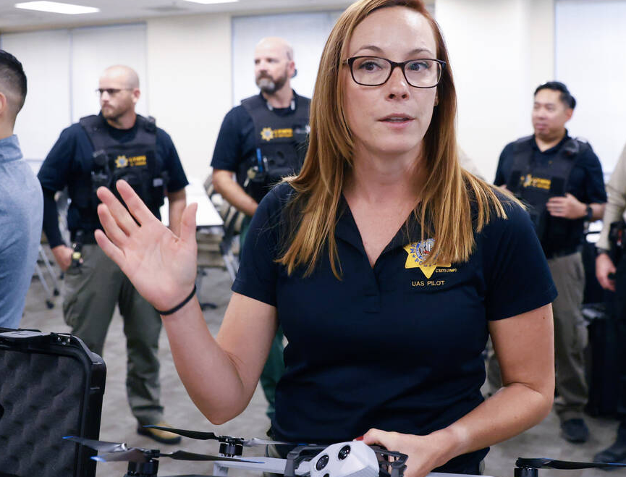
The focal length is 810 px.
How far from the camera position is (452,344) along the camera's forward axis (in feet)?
3.51

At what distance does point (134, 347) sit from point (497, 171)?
1.92 m

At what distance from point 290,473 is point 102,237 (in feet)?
1.29

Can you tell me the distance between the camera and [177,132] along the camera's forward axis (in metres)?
12.4

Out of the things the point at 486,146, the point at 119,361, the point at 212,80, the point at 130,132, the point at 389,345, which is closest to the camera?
the point at 389,345

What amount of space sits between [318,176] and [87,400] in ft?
1.51

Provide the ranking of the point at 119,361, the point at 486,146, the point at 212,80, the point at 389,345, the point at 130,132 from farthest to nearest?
1. the point at 212,80
2. the point at 486,146
3. the point at 119,361
4. the point at 130,132
5. the point at 389,345

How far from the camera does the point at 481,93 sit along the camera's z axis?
9.72 meters

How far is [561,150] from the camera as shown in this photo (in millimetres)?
3732

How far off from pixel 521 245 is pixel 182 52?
38.6 ft

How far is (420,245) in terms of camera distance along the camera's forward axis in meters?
1.11

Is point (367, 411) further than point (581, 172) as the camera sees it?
No

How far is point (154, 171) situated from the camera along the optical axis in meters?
3.66

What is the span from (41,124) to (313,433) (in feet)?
45.9

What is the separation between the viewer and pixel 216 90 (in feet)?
39.5

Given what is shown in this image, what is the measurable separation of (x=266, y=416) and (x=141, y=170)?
133cm

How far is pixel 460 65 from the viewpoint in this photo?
32.2ft

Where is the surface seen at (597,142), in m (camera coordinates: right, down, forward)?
(3.50, -1.18, 9.87)

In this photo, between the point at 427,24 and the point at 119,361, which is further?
the point at 119,361

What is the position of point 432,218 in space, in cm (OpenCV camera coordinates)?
(17, -3, 113)

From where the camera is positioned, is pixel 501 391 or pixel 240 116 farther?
pixel 240 116

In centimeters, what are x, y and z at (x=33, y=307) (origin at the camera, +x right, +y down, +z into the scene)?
(-228, 57, 667)

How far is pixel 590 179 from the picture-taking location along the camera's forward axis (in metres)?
3.73
